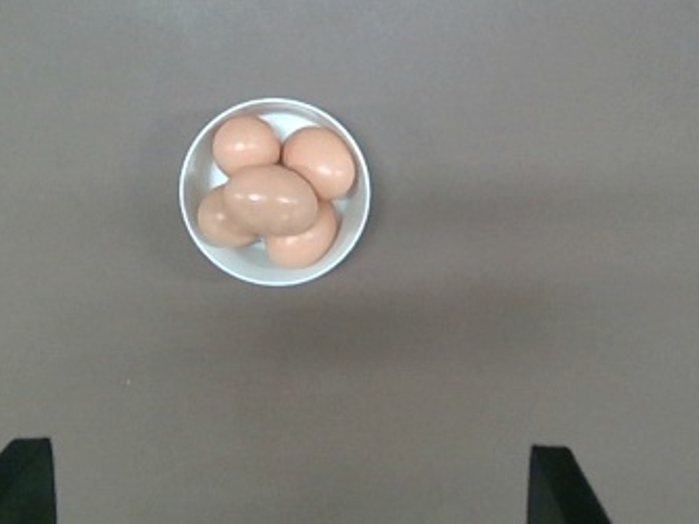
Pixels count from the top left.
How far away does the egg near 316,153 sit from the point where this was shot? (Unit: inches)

19.9 in.

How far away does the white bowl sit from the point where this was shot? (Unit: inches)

20.9 in.

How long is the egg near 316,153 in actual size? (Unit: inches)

2.0 in.

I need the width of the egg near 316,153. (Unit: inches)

1.3 in.

